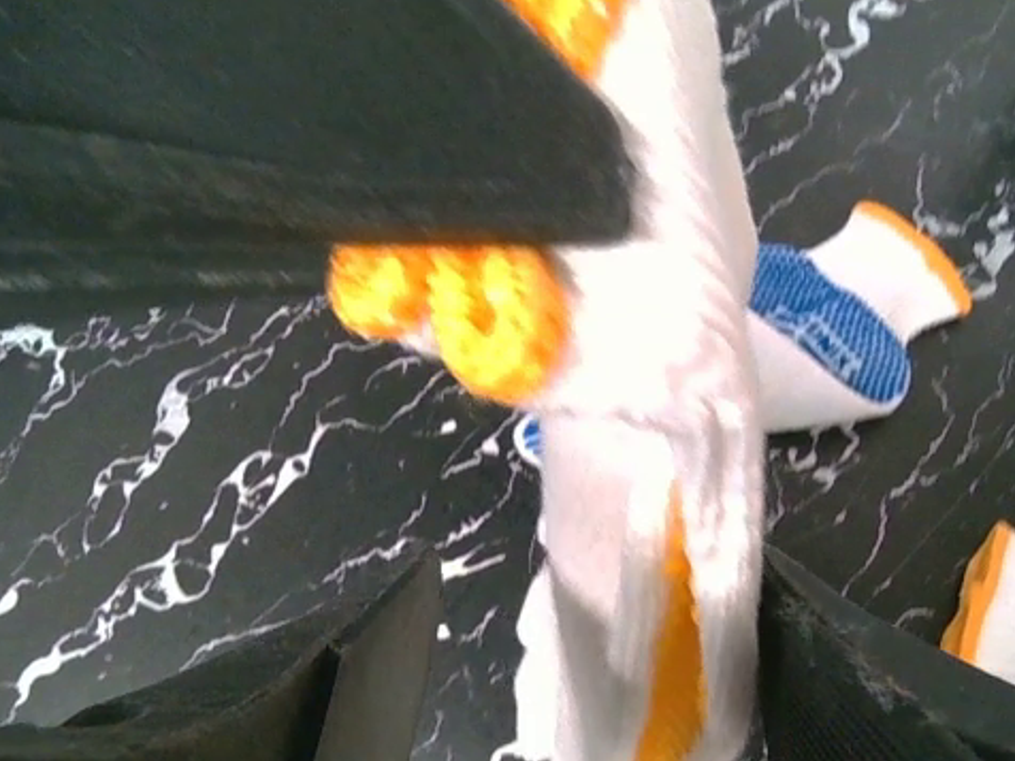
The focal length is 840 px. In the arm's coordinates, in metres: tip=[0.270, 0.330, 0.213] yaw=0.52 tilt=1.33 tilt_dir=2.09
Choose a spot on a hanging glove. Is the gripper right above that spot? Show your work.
Hanging glove: at (647, 531)
Going straight down, the gripper lands at: (593, 564)
Offset right in the picture ≈ 0.006 m
Offset up in the picture ≈ -0.012 m (as if seen from straight overhead; perspective puts the point's pixel above the landing spot)
Picture right, in the arm's axes = (cos(yaw), sin(yaw)) = (cos(0.52), sin(0.52)) = (0.868, 0.497)
Picture up, in the arm's axes = (-sin(yaw), cos(yaw)) = (-0.497, 0.868)
Move = offset right · picture right + offset up · picture up = 0.006 · (0.868, 0.497) + (-0.012) · (-0.497, 0.868) = (0.011, -0.007) m
New position = tip + move = (0.270, 0.330) + (0.011, -0.007) = (0.281, 0.323) m
Distance to move = √(0.011² + (-0.007)²) = 0.013 m
Lined up (within 0.02 m)? 0.013 < 0.02, so yes
